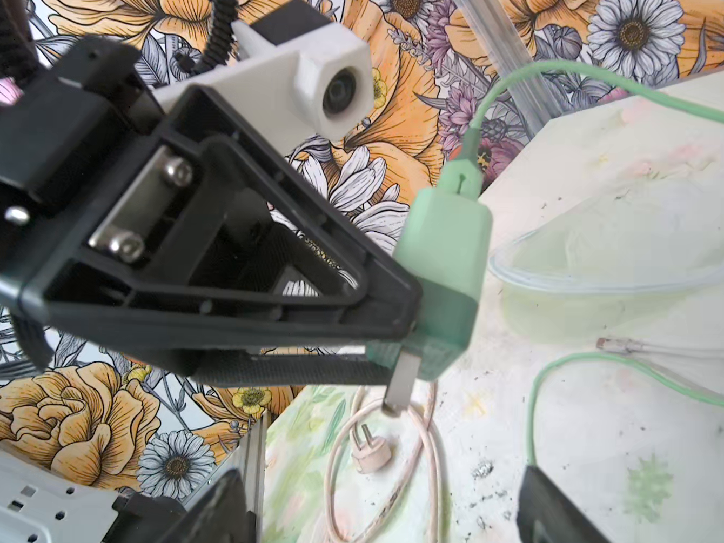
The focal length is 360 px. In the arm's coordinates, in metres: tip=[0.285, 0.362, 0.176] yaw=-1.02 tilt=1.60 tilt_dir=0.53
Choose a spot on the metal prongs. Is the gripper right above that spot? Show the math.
Metal prongs: at (400, 383)
Spot straight below the gripper: (377, 488)
Error right in the picture: about 0.016 m
Error up in the picture: about 0.018 m
Picture right, in the arm's axes = (cos(yaw), sin(yaw)) = (cos(-1.02), sin(-1.02)) = (0.523, -0.852)
Picture up, in the arm's axes = (-sin(yaw), cos(yaw)) = (0.852, 0.523)
Move = error right * picture right + error up * picture up = 0.016 * (0.523, -0.852) + 0.018 * (0.852, 0.523) = (0.024, -0.004) m
New position = tip + move = (0.285, 0.362) + (0.024, -0.004) = (0.309, 0.358) m
Length of the move = sqrt(0.024^2 + (-0.004)^2) = 0.024 m
Lined up (within 0.02 m)? 0.024 >= 0.02, so no
